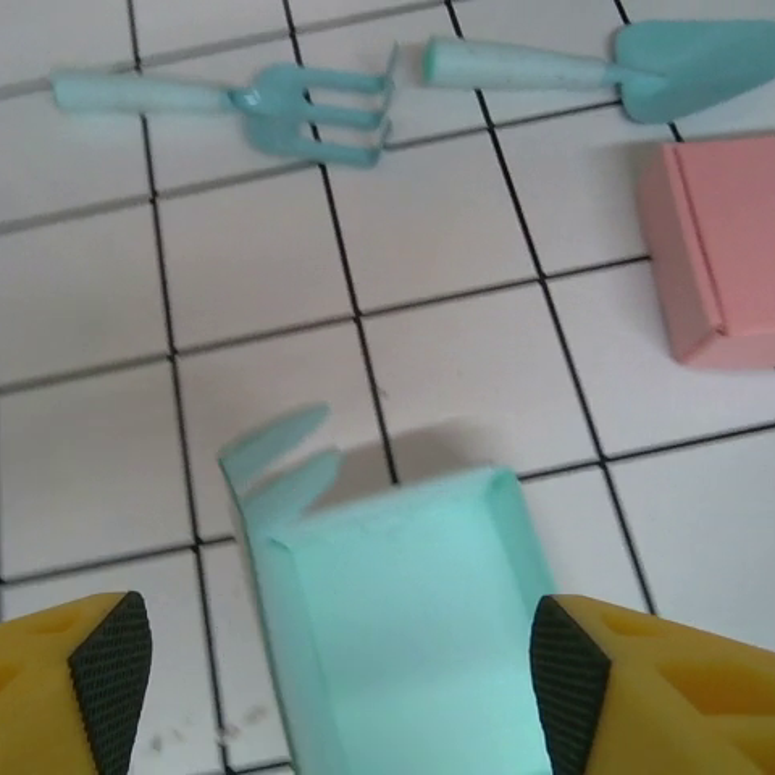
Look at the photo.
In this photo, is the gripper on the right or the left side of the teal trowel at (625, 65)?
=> left
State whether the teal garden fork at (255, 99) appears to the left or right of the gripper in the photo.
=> left
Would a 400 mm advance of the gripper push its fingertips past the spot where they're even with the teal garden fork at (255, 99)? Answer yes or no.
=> yes
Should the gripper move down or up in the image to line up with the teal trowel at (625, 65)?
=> up
